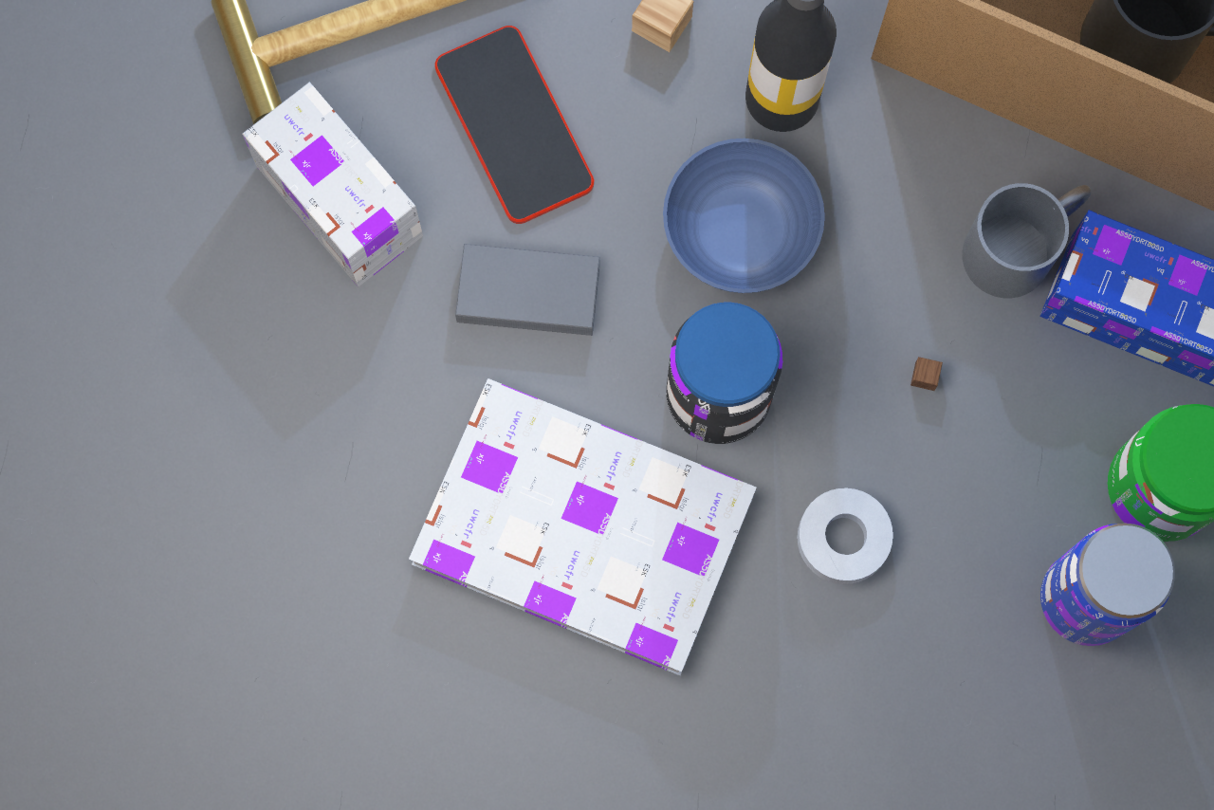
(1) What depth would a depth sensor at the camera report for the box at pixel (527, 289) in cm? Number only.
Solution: 182
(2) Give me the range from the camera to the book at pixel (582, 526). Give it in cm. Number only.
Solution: 178
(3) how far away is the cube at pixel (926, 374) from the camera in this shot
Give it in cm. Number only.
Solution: 181
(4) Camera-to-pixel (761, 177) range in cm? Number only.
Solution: 186
